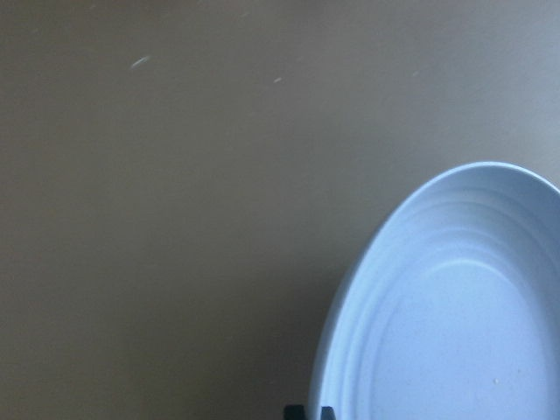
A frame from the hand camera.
Question: how far apart the spot at pixel (x=343, y=201) and the spot at pixel (x=47, y=18)
Give it in centimetres. Round it.
Answer: 18

Question: What distance is the spot at pixel (x=316, y=399) from the camera at? Give it in centimetres. Round it.
Answer: 16

Question: Tell me the distance from the camera to the spot at pixel (x=2, y=391). Give it in centimetres. Round it.
Answer: 18

Question: Which is nearer to the camera, would you say: the spot at pixel (x=343, y=201) or the spot at pixel (x=90, y=167)?
Answer: spot at pixel (x=90, y=167)

